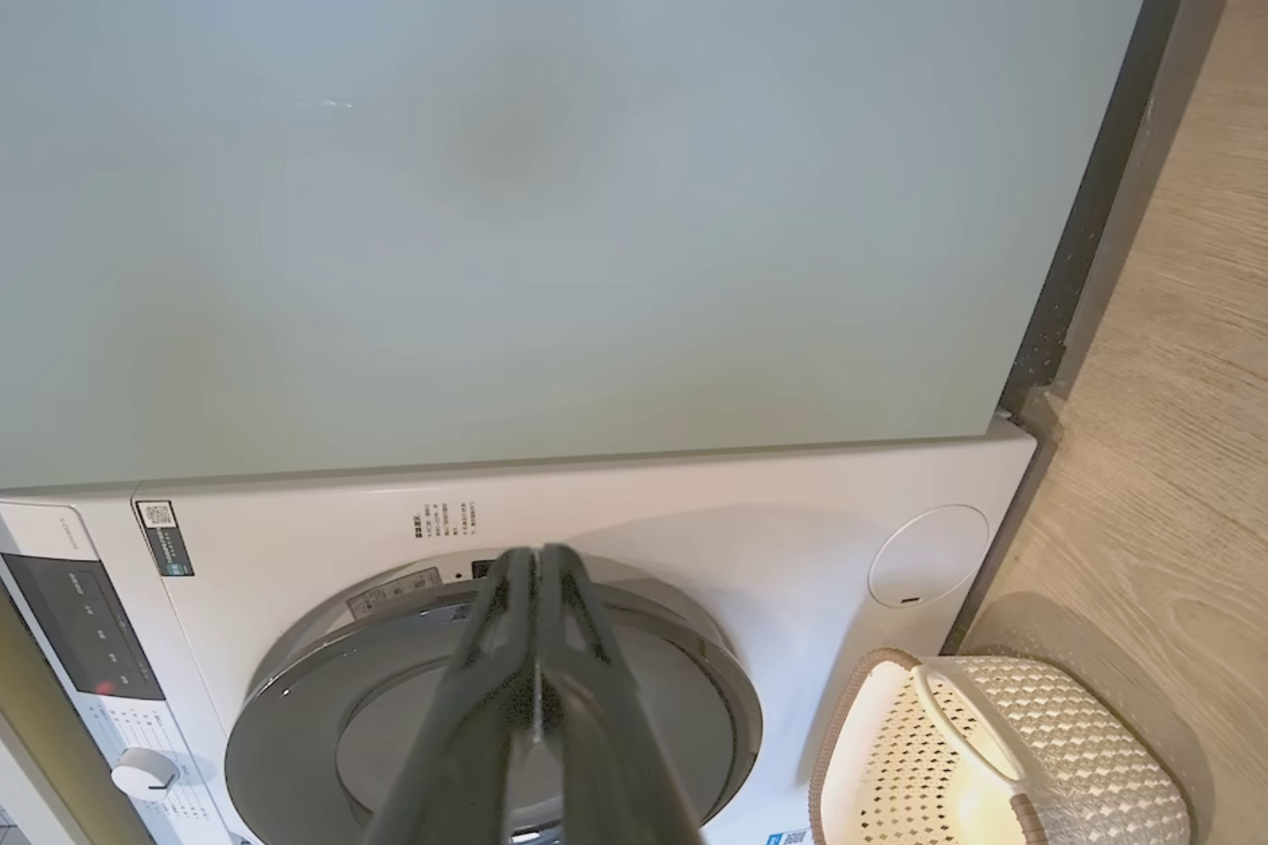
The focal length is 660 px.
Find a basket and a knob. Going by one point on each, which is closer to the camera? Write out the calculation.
Basket: pixel (1075, 817), depth ≈ 39.3 cm
Knob: pixel (143, 774), depth ≈ 58.0 cm
Compare the depths: 39.3 < 58.0
Closer: basket
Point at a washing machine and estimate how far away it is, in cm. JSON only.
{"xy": [244, 606], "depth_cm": 49.3}
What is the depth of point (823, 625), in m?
0.584
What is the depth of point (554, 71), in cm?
34.0
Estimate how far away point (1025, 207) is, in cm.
40.7
